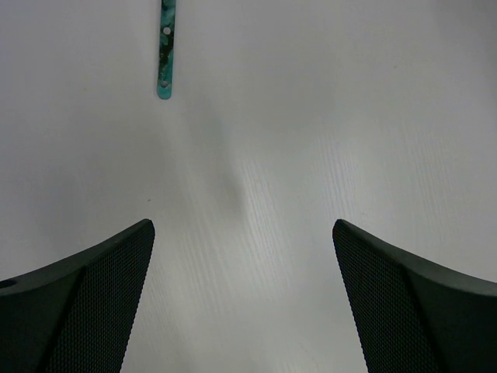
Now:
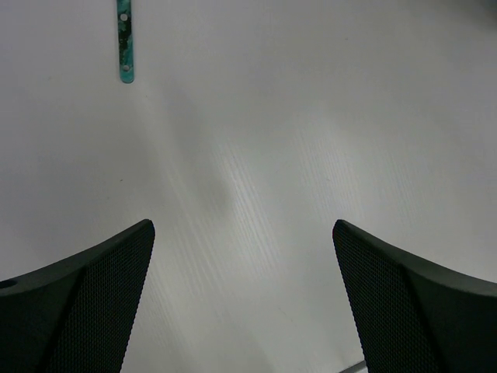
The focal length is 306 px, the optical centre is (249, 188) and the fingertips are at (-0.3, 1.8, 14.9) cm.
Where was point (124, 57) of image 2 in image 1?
[163, 72]
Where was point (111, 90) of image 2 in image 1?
[146, 104]
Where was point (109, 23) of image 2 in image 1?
[151, 36]
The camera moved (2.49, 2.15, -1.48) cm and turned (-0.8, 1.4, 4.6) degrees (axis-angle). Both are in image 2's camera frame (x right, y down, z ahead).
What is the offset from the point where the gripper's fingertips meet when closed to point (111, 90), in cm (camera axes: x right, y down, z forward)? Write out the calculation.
In image 1: (146, 104)
Lens distortion: small
With the camera's turn undone = (146, 104) rotated by (0.8, -1.4, -4.6) degrees = (131, 108)
Shift in x = 131 - 111 = 20 px
Pixels from centre = 131 - 249 = -118 px
Depth = (focal length * move right - pixels from centre * move ahead) / shift = (306 * 2.49 - (-118) * (-1.48)) / 20 = (761.94 - 174.64) / 20 = 587.3 / 20 = 29.4 cm
Right of the camera ~ -13.4 cm
Down from the camera ~ -9.5 cm
From the fingertips = (right, down, depth) - fingertips = (-13.4, -9.5, 29.4) - (-0.3, 1.8, 14.9) = (-13.1, -11.3, 14.5) cm
Between the fingers? no
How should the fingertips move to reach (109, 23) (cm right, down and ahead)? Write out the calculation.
In image 1: (151, 36)
Lens distortion: small
With the camera's turn undone = (151, 36) rotated by (0.8, -1.4, -4.6) degrees = (130, 38)
Shift in x = 130 - 109 = 21 px
Pixels from centre = 130 - 249 = -119 px
Depth = (focal length * move right - pixels from centre * move ahead) / shift = (306 * 2.49 - (-119) * (-1.48)) / 21 = (761.94 - 176.12) / 21 = 585.82 / 21 = 27.9 cm
Right of the camera ~ -12.9 cm
Down from the camera ~ -15.2 cm
From the fingertips = (right, down, depth) - fingertips = (-12.9, -15.2, 27.9) - (-0.3, 1.8, 14.9) = (-12.6, -17.0, 13.0) cm
Between the fingers? no
